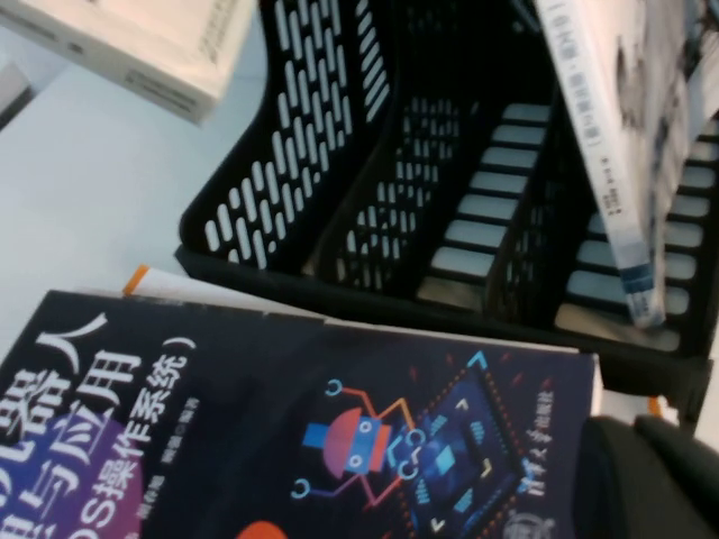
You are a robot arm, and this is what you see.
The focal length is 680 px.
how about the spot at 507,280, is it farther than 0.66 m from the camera no
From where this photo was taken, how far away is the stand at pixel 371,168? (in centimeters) 34.3
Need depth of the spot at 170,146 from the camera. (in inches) 21.5
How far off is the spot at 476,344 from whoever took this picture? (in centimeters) 24.2
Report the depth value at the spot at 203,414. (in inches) 9.9
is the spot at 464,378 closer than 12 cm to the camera no
